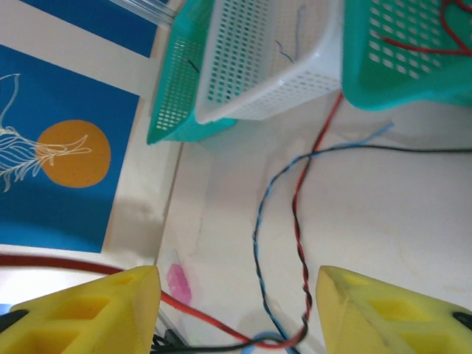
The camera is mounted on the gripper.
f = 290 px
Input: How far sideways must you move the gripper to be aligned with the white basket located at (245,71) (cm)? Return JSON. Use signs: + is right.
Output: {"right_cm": 1.2}
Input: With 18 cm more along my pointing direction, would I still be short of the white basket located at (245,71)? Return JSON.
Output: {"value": true}
